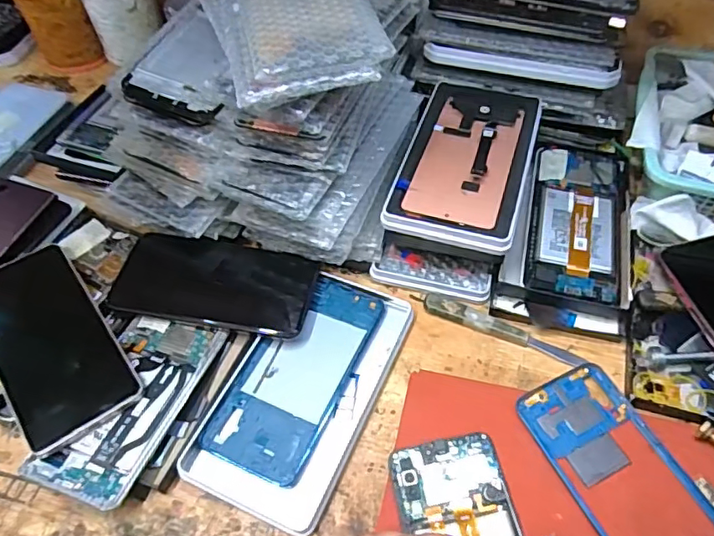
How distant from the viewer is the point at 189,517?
36.4 centimetres

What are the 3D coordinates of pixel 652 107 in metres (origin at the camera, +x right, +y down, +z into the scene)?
(0.254, -0.137, 0.455)

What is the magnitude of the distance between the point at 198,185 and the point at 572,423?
325mm

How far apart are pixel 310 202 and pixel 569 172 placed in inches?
9.46

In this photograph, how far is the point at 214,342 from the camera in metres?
0.421

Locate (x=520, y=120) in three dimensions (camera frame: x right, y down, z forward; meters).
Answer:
(0.144, -0.130, 0.472)

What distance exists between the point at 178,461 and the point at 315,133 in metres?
0.237

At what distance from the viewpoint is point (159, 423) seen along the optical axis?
14.97 inches

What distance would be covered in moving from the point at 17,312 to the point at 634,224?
2.113ft

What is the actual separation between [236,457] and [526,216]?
298mm

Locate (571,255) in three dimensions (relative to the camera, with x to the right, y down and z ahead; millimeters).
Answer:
(172, -10, 431)

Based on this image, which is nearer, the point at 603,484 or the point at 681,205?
the point at 603,484

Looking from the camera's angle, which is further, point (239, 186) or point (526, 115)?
point (526, 115)

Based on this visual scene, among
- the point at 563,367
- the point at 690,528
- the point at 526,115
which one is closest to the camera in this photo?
the point at 690,528

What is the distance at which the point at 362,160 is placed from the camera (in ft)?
1.418

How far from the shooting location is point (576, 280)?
419 millimetres

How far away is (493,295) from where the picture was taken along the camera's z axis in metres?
0.441

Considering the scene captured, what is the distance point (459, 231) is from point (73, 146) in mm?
352

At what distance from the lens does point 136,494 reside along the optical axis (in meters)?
0.368

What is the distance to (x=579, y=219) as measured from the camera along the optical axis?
1.470 feet

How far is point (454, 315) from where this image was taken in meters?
0.431

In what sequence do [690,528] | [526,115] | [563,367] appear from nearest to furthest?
[690,528], [563,367], [526,115]

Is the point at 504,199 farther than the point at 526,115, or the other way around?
the point at 526,115
